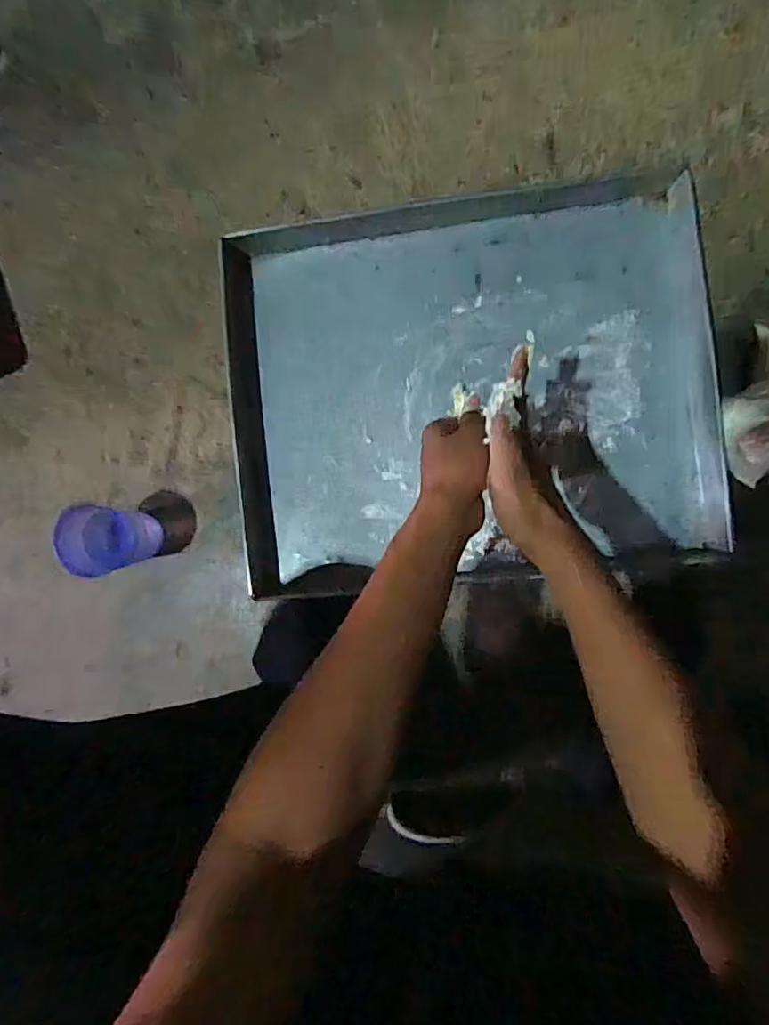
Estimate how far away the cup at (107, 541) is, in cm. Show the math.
Edges: (52, 541), (163, 541)
Real span: about 12.6 cm
Span in pixels = 163 - 52 = 111 px
Focal length: about 570 px
Distance from the camera = focal length * real span / span in pixels = 570 * 12.6 / 111 = 64.7 cm
